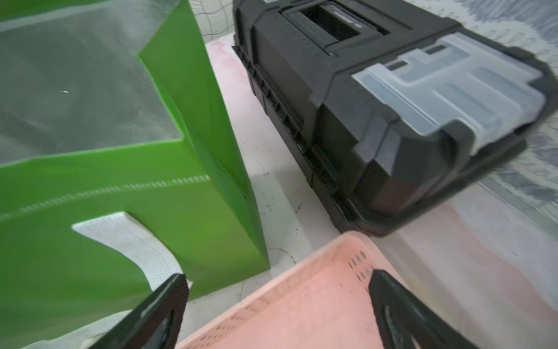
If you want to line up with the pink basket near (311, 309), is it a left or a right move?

Right.

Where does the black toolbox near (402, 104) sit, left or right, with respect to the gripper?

Right.

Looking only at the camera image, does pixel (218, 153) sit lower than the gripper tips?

No.

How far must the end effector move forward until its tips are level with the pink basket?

8.1 cm.

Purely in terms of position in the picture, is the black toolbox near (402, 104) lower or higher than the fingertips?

Higher.

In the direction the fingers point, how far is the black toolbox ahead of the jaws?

9.5 cm.

